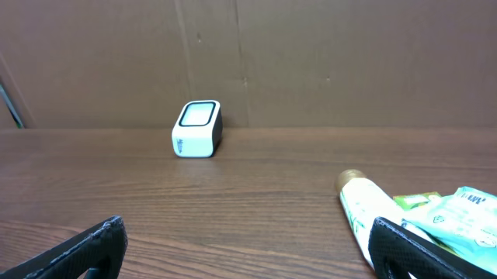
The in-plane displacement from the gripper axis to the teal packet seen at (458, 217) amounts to 201 millimeters right and 96 millimeters down.
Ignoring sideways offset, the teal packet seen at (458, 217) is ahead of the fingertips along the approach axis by 114 millimeters.
